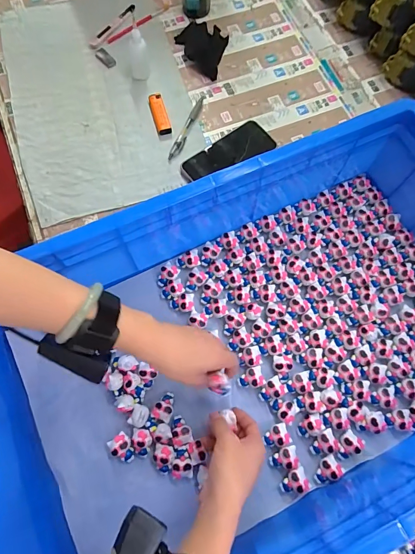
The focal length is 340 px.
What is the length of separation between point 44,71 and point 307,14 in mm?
547

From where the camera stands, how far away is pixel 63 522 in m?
0.417

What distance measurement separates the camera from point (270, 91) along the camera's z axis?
64.5cm

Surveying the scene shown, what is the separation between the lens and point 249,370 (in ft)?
1.505

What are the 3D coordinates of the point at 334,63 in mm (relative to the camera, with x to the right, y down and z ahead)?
(249, -420, 673)

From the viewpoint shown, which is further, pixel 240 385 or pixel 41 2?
pixel 41 2

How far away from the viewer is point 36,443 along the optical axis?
44.6 cm

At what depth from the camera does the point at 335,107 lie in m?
0.640

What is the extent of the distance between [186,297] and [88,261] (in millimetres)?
142

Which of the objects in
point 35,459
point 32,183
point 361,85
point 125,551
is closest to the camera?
point 125,551

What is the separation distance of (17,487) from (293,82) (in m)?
0.769

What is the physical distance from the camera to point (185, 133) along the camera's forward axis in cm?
60.9

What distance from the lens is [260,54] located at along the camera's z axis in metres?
0.674

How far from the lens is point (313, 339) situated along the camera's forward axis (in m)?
0.472

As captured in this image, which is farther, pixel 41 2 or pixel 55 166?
pixel 41 2

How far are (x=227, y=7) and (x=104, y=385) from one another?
2.534 feet

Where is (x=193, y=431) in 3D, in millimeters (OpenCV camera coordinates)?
(-17, 198, 444)

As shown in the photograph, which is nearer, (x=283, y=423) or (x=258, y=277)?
(x=283, y=423)

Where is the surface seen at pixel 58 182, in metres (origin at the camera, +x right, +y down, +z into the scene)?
(-0.251, -0.160, 0.578)

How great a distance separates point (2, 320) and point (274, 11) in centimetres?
78.4

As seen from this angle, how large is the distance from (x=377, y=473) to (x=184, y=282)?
337 millimetres

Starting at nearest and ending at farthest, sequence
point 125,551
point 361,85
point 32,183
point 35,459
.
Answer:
1. point 125,551
2. point 35,459
3. point 32,183
4. point 361,85

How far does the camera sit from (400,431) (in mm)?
446
